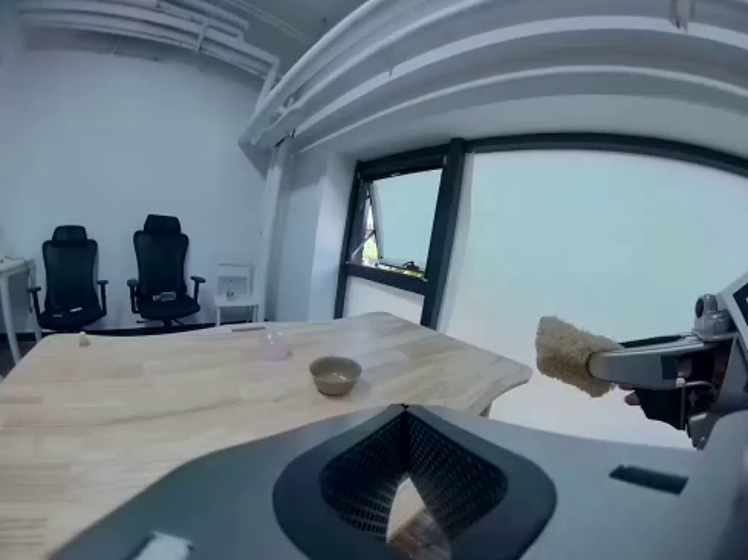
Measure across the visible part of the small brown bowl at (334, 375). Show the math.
Actual span ≈ 10.6 cm
Edge pixels: (312, 377), (358, 377)
Apparent span = 358 − 312 = 46 px
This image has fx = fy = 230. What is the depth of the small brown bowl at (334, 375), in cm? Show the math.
Distance = focal length × actual span / apparent span = 230 × 10.6 / 46 = 53.0 cm
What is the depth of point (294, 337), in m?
0.716
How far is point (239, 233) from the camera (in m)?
2.099
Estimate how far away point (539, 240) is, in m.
1.049
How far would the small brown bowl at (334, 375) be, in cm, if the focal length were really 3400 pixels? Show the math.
Distance = focal length × actual span / apparent span = 3400 × 10.6 / 46 = 783.5 cm
